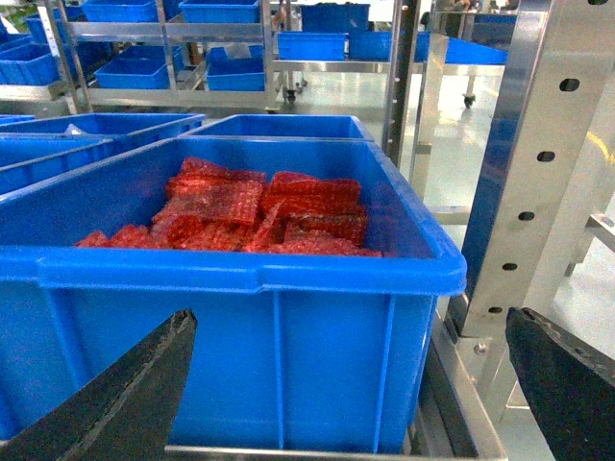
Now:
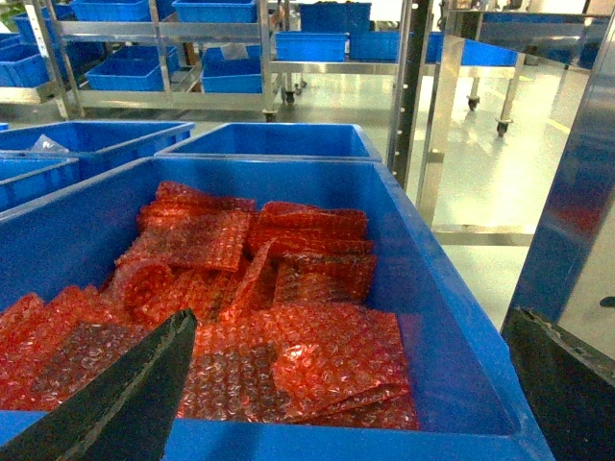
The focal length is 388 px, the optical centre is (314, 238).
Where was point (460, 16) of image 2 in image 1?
[445, 16]
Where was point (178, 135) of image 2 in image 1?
[192, 125]
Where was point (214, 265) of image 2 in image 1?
[235, 219]
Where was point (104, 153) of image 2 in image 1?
[133, 135]
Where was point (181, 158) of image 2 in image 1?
[201, 139]
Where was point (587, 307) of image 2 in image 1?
[509, 221]
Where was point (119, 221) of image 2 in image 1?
[153, 188]
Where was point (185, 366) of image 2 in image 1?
on the gripper
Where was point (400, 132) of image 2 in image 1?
[392, 121]
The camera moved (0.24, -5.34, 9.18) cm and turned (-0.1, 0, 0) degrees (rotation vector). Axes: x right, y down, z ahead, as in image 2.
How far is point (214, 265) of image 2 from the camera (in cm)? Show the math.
Same point in image 1: (235, 219)
Lens distortion: small
Corrected for the turn = (235, 219) rotated by (0.1, 0, 0) degrees = (235, 218)
Parallax in y = 218 − 265 = -47 px
Pixels from centre = 218 − 238 = -20 px
Depth = (focal length × move down − pixels from centre × move ahead) / parallax = (388 × (-5.34) − (-20) × 9.18) / (-47) = (-2071.92 − (-183.6)) / (-47) = -1888.32 / (-47) = 40.2 cm
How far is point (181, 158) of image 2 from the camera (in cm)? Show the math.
Same point in image 1: (201, 139)
Lens distortion: small
Corrected for the turn = (201, 139) rotated by (0.1, 0, 0) degrees = (201, 138)
Parallax in x = 201 − 181 = 20 px
Pixels from centre = 201 − 314 = -113 px
Depth = (focal length × move right − pixels from centre × move ahead) / parallax = (388 × 0.24 − (-113) × 9.18) / 20 = (93.12 − (-1037.34)) / 20 = 1130.46 / 20 = 56.5 cm
